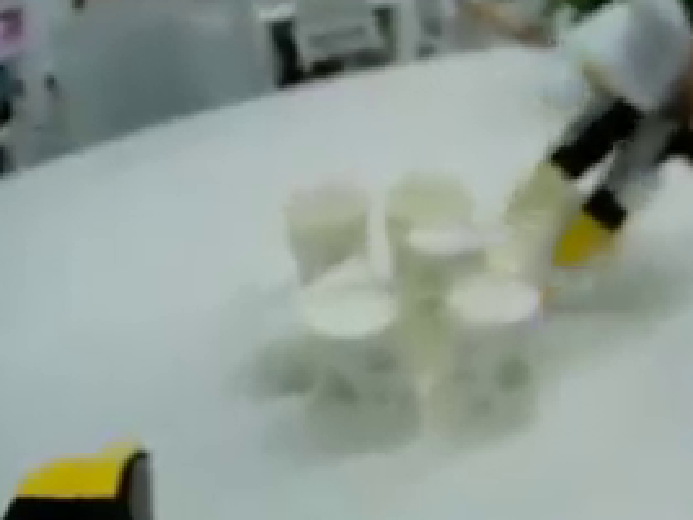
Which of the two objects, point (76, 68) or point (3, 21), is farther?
point (3, 21)

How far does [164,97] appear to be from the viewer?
1.037 meters

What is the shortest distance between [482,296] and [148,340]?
285 mm

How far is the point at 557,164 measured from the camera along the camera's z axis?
40.0 cm

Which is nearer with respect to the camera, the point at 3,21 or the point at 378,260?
the point at 378,260

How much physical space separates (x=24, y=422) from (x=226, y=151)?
552 millimetres

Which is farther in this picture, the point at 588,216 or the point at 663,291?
the point at 663,291

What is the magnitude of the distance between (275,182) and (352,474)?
18.08 inches

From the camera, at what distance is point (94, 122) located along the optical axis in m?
0.984

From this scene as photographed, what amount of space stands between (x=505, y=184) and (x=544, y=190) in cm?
23.1

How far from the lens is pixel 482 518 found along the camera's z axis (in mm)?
267

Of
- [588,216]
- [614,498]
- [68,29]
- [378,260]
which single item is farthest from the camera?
[68,29]

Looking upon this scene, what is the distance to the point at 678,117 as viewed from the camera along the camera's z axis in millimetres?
302

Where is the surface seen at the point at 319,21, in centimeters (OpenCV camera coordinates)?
(-17.7, -126.8, 278.2)

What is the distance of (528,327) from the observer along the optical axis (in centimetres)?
28.7

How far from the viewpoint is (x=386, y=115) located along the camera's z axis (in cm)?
90.0

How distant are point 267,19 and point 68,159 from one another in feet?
6.809

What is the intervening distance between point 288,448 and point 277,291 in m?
0.179

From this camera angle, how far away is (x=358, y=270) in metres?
0.373

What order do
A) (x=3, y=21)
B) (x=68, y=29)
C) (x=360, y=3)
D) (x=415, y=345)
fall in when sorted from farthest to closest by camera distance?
(x=360, y=3) → (x=3, y=21) → (x=68, y=29) → (x=415, y=345)

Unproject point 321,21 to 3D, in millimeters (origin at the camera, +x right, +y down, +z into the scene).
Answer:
(-164, -1270, 2786)

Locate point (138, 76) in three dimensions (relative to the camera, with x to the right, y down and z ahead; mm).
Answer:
(-428, -352, 1006)

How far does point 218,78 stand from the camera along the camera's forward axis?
1.078 meters
